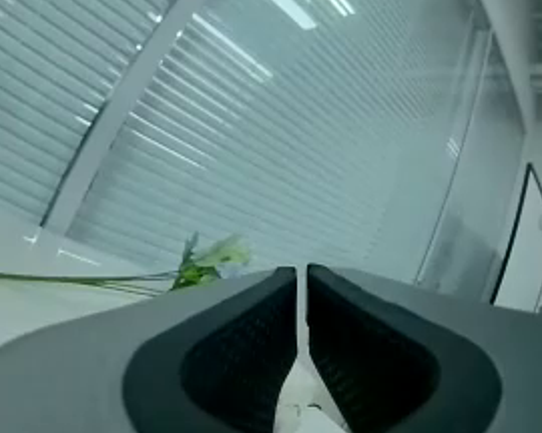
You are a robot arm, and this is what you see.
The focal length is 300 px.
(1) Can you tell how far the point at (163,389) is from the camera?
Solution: 57mm
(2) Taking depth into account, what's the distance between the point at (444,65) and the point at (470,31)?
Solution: 328mm
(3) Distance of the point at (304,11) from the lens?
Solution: 525mm
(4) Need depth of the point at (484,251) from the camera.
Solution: 1484mm
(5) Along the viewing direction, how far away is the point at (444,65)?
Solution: 871mm
